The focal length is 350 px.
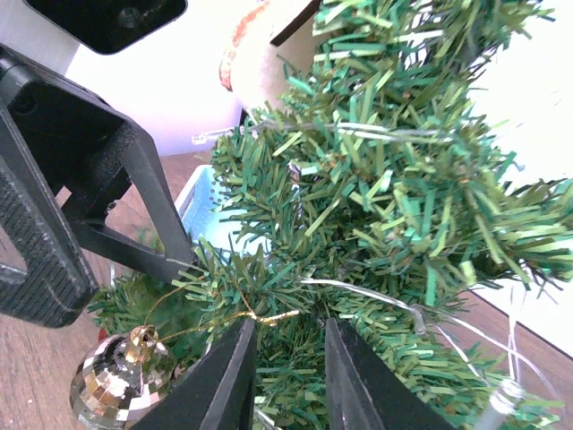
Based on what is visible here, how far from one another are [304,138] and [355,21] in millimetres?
39

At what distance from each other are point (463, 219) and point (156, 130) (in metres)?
0.81

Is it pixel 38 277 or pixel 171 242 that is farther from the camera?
pixel 171 242

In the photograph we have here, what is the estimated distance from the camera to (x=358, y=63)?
0.11 m

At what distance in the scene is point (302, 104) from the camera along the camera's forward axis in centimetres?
11.7

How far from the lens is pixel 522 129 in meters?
0.54

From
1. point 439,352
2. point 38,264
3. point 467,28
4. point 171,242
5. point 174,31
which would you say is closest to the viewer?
point 38,264

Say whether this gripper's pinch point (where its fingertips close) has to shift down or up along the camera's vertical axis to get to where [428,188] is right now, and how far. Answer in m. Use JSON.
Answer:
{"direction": "up", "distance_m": 0.042}

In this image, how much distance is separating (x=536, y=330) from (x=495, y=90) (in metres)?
0.41

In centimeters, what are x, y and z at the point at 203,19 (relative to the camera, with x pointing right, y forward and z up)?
(-17.4, 74.2, 41.9)

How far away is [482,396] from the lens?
11.7 cm

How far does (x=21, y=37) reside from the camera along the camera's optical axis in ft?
0.42

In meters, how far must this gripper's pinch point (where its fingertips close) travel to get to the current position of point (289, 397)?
0.03

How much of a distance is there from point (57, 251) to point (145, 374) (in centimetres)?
6.7

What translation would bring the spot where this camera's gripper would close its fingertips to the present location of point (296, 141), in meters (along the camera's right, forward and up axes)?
(0.002, 0.023, 0.059)

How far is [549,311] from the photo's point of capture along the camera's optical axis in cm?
57.8

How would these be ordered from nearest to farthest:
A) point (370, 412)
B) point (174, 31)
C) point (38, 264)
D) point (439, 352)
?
point (370, 412), point (38, 264), point (439, 352), point (174, 31)

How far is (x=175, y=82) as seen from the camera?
0.77 m

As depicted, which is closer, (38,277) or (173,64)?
(38,277)

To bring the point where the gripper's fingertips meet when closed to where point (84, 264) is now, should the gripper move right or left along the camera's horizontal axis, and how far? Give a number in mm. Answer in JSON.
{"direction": "left", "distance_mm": 56}

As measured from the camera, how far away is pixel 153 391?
5.23 inches

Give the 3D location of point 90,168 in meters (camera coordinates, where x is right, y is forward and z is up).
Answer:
(-0.095, 0.170, 0.023)

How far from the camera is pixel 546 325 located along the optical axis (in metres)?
0.59

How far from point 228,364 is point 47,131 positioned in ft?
0.41

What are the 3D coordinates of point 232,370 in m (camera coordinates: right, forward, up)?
(-0.010, 0.068, -0.031)

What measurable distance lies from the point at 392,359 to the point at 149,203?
0.402 ft

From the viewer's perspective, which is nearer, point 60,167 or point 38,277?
point 38,277
